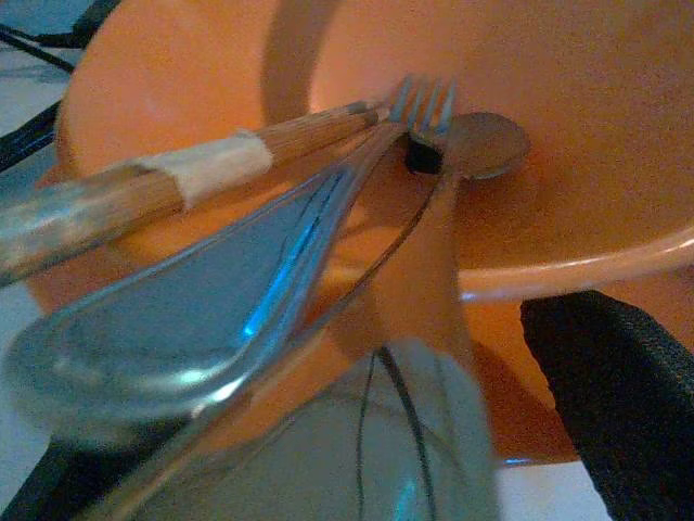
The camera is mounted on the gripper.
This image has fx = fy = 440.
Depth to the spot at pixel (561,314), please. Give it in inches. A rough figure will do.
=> Roughly 3in
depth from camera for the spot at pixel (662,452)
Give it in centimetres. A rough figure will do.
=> Roughly 6cm
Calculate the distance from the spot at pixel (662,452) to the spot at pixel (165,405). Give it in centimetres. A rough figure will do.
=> Roughly 7cm
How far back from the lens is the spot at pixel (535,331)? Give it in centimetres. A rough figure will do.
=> Roughly 9cm
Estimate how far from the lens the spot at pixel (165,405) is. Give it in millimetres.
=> Roughly 53mm
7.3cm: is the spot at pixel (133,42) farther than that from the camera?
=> Yes
